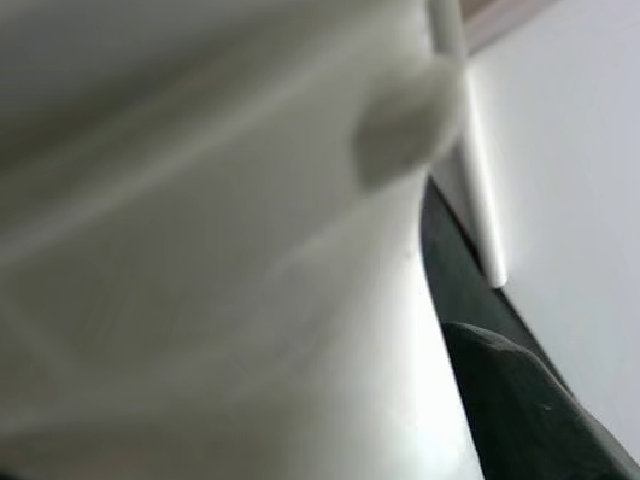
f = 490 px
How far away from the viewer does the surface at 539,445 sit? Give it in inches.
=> Maybe 2.3 in.
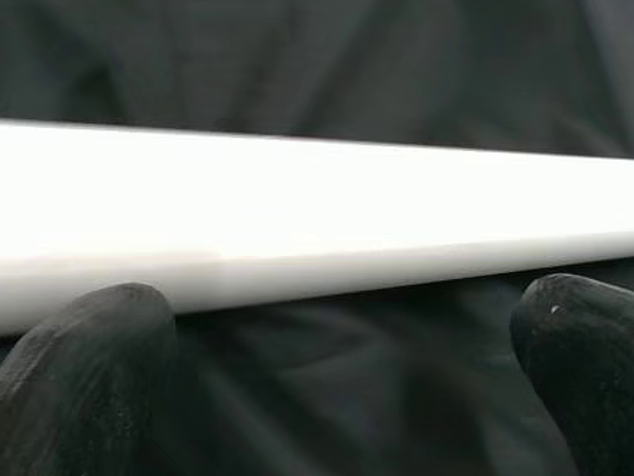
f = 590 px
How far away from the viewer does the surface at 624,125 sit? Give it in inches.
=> Maybe 8.4 in.
